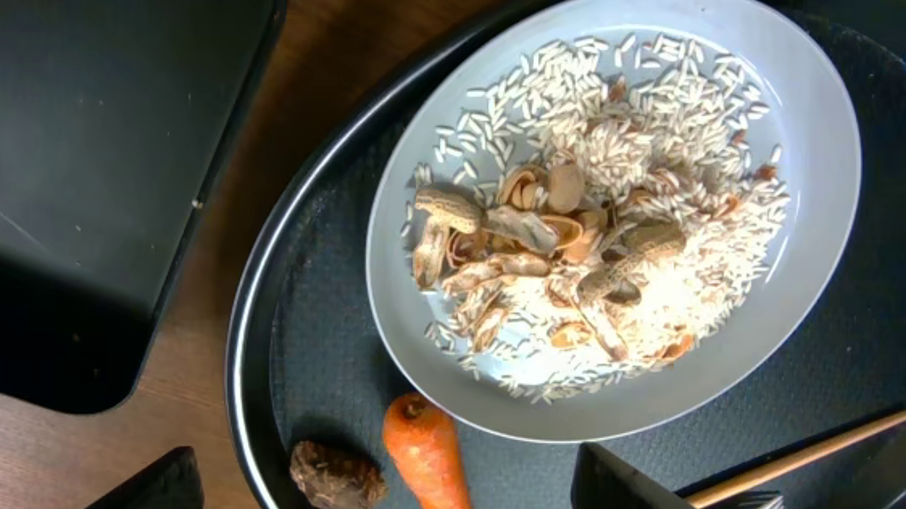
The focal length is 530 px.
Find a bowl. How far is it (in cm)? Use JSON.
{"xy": [735, 26], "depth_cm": 16.9}
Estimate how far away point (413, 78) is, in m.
0.165
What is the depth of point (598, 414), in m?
0.246
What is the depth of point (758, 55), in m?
0.176
